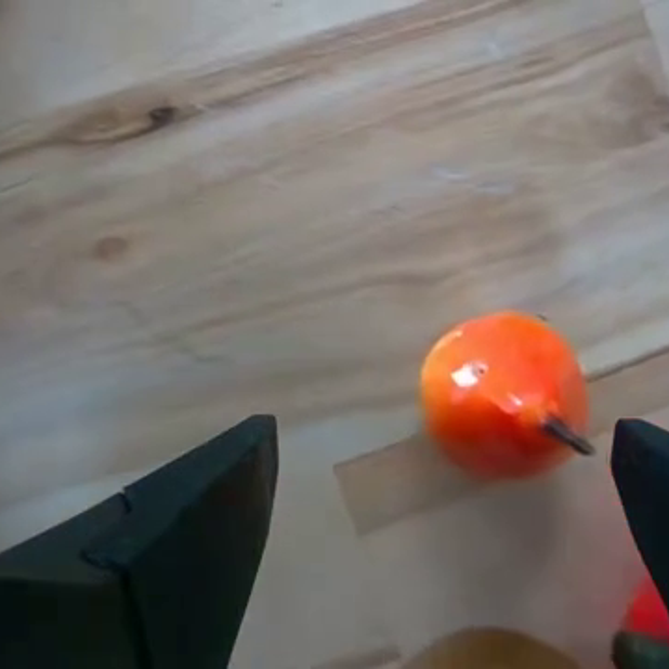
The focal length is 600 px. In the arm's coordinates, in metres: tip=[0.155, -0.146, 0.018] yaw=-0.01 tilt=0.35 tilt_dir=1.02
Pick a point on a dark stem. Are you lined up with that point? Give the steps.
Dark stem: pixel (567, 435)
Spot straight below the gripper: (440, 440)
Error right in the picture ≈ 0.021 m
Error up in the picture ≈ 0.001 m
Picture right, in the arm's axes = (cos(yaw), sin(yaw)) = (cos(-0.01), sin(-0.01)) = (1.000, -0.010)
Picture up, in the arm's axes = (-sin(yaw), cos(yaw)) = (0.010, 1.000)
Move = error right × picture right + error up × picture up = 0.021 × (1.000, -0.010) + 0.001 × (0.010, 1.000) = (0.021, 0.001) m
Goal = tip + move = (0.155, -0.146) + (0.021, 0.001) = (0.176, -0.145) m
Length of the move = √(0.021² + 0.001²) = 0.021 m
Lined up (within 0.02 m)? 0.021 ≥ 0.02, so no
